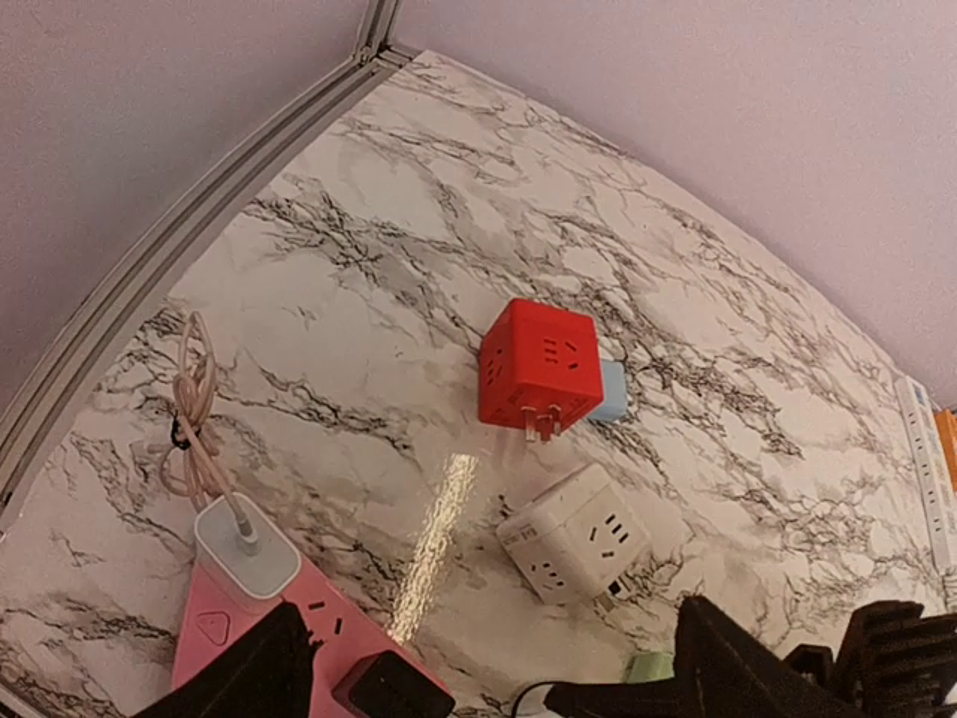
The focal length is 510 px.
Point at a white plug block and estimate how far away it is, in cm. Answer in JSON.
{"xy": [573, 542], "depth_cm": 24.1}
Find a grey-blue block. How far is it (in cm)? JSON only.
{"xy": [616, 395], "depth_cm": 34.0}
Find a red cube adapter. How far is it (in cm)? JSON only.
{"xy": [540, 362], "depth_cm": 28.5}
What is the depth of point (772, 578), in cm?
35.1
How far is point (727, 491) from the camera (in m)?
0.375
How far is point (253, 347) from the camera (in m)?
0.285
